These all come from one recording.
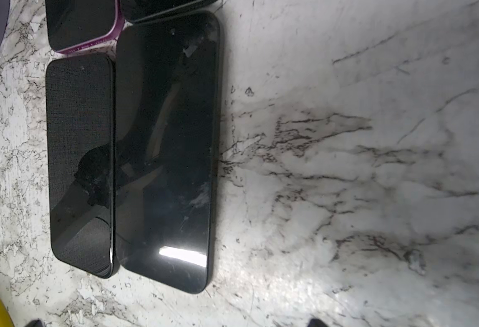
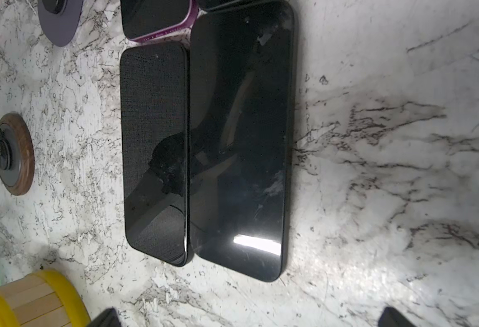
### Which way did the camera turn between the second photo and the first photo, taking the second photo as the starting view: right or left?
right

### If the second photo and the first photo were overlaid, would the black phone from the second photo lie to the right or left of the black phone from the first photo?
right

